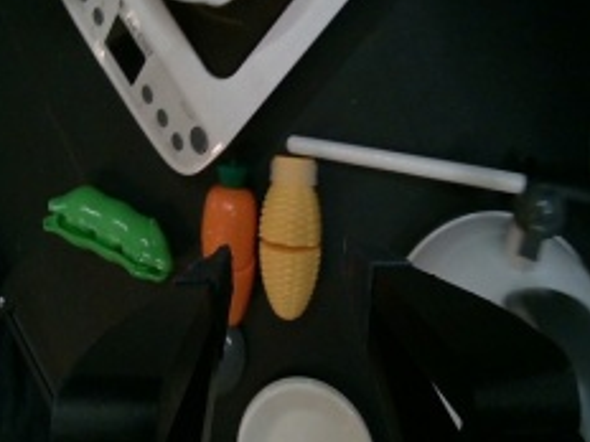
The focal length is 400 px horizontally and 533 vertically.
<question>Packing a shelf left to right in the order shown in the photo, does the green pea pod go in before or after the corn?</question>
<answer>Before.</answer>
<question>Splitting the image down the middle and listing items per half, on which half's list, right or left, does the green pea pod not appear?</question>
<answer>Right.</answer>
